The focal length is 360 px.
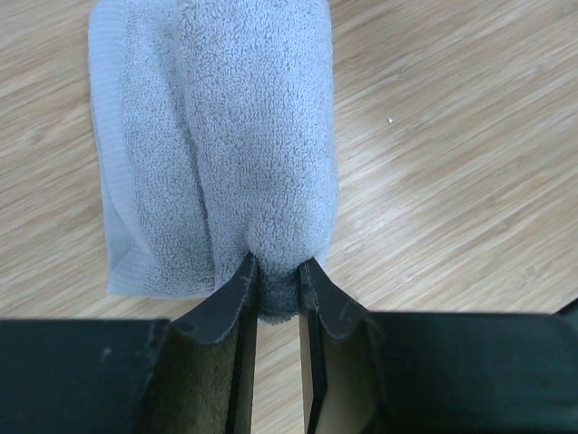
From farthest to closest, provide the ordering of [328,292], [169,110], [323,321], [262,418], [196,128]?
[262,418] → [169,110] → [196,128] → [328,292] → [323,321]

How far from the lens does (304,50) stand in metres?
0.121

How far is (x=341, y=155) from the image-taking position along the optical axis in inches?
7.15

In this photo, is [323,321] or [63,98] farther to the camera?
[63,98]

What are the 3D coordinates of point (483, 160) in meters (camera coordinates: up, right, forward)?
(0.031, 0.107, 0.195)

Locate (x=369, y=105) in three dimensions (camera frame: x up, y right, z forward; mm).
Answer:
(57, 41, 183)

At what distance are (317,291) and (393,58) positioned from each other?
140mm

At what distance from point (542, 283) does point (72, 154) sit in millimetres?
260

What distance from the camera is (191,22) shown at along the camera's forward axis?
0.120 metres

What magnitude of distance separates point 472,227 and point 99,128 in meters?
0.194

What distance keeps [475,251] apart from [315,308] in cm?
14.6

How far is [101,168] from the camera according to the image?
16.0 cm

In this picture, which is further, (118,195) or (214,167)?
(118,195)

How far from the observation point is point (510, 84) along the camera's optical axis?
0.196 metres

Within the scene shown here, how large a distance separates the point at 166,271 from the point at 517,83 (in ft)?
0.688

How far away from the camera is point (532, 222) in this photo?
203 millimetres

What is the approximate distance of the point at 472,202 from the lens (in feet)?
0.642

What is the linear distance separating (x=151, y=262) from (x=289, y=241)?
6.8 cm

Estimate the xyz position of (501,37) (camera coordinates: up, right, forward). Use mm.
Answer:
(98, 116, 193)

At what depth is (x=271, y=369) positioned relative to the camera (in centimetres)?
18.2

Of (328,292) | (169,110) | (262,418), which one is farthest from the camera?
(262,418)

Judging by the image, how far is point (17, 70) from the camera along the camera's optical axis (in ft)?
0.507

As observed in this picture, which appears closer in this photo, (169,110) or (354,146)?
(169,110)
